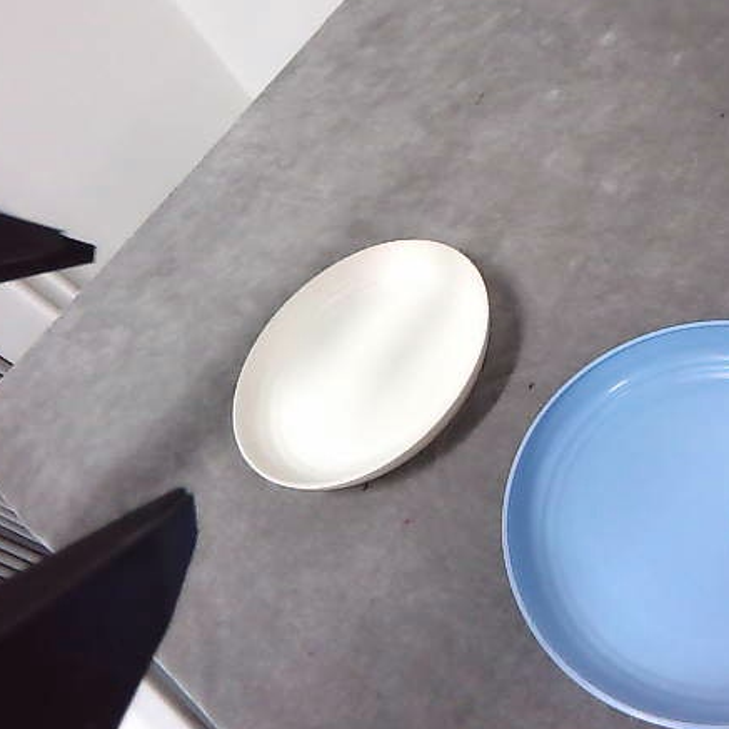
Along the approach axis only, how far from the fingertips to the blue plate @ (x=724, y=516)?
Approx. 201mm.
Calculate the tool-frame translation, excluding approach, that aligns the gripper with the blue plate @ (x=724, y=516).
Roughly 121mm to the right and 142mm down.
